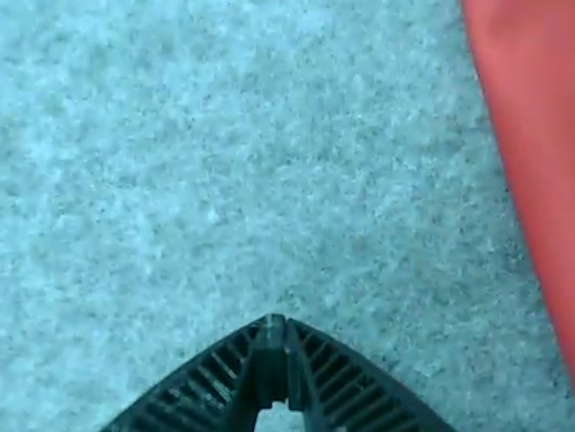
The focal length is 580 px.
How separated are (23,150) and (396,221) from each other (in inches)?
3.67

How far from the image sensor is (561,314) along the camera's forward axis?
127mm

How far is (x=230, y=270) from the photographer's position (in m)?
0.14

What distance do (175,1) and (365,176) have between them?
0.213ft

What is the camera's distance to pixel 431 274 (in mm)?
140

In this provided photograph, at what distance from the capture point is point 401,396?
0.10m

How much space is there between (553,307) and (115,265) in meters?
0.10

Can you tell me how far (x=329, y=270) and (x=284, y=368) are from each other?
31 millimetres

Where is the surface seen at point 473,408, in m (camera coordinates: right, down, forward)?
(0.044, 0.045, 0.136)

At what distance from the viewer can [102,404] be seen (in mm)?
139

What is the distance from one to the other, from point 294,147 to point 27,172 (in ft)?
0.22

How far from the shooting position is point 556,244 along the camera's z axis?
126 mm

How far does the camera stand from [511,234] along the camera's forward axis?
140 millimetres

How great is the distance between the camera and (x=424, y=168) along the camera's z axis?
0.14 m

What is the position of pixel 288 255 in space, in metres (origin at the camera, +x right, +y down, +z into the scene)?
(0.000, 0.010, 0.142)

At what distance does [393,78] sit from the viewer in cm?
14.6

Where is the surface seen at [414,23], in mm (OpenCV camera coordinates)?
(32, -48, 147)

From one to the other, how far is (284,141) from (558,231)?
66 millimetres
